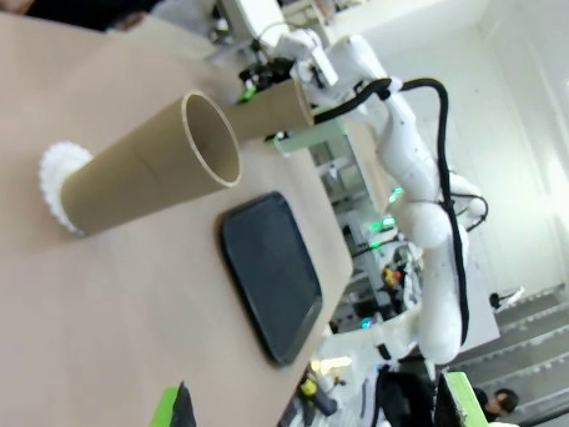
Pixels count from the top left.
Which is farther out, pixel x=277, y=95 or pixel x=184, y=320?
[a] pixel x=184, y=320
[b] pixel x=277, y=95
[b] pixel x=277, y=95
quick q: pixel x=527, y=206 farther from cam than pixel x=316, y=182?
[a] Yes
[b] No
[a] Yes
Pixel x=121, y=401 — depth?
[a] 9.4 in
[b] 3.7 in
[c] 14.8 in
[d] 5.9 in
[c] 14.8 in
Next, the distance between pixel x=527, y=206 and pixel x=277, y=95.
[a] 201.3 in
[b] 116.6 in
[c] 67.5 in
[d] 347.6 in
[a] 201.3 in
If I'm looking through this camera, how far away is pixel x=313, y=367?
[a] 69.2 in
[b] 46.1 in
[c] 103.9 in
[b] 46.1 in
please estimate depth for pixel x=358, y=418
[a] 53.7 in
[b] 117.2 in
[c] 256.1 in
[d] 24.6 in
[a] 53.7 in
